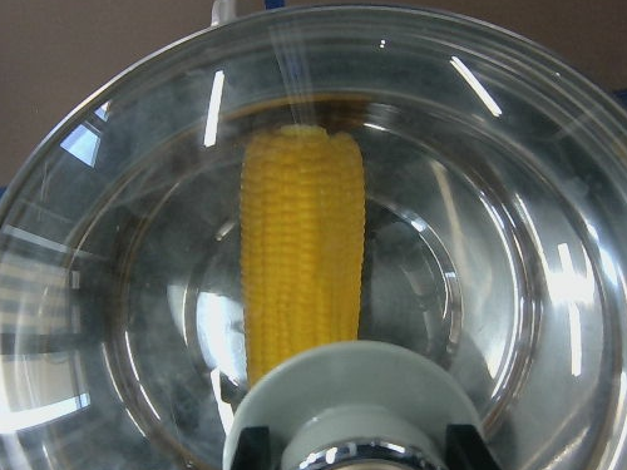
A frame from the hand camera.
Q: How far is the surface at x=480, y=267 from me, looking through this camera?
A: about 27.7 cm
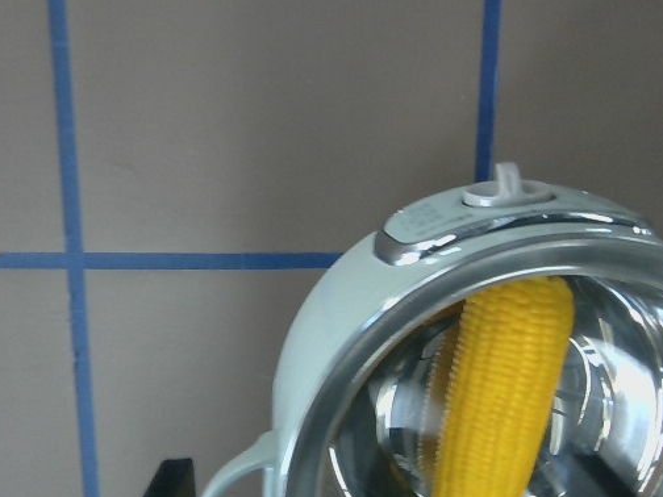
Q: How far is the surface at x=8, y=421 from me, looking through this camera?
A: about 37.6 cm
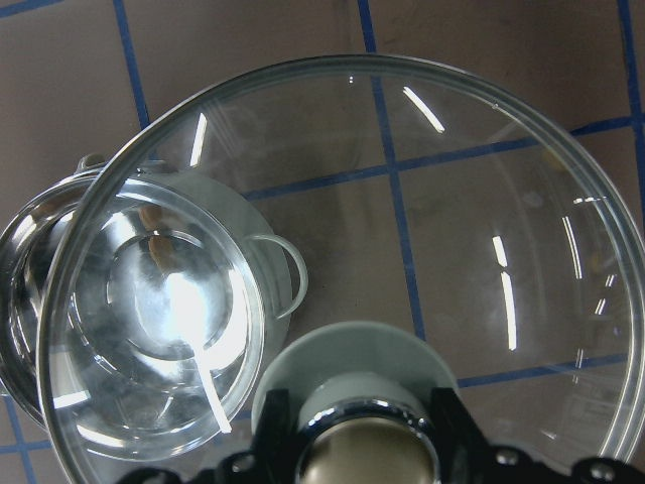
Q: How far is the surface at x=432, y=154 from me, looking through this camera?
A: about 45.9 cm
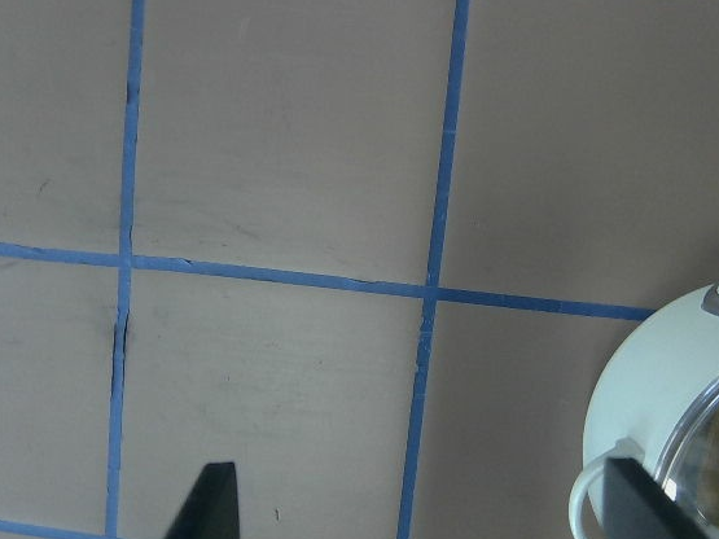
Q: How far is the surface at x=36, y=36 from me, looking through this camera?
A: about 46.0 cm
